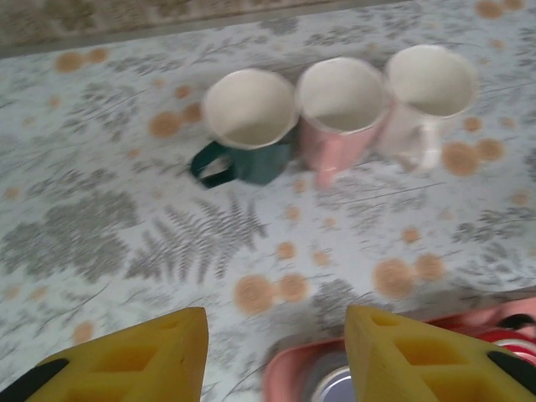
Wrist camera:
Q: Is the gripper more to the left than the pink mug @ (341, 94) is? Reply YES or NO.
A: YES
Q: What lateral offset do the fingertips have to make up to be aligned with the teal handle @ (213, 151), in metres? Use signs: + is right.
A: -0.053
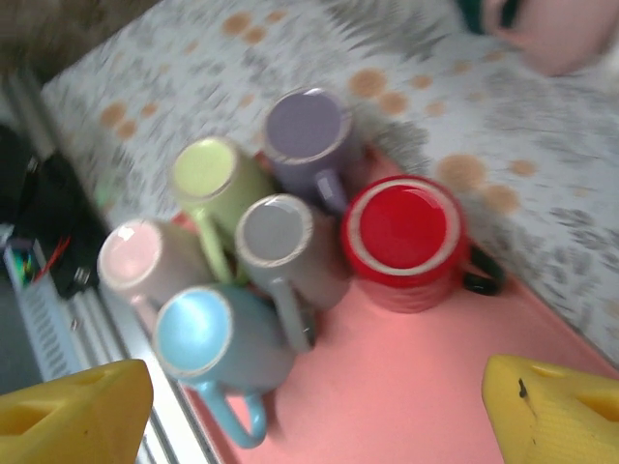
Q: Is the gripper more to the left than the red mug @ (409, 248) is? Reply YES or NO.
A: YES
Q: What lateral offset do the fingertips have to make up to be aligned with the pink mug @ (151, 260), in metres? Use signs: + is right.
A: -0.114
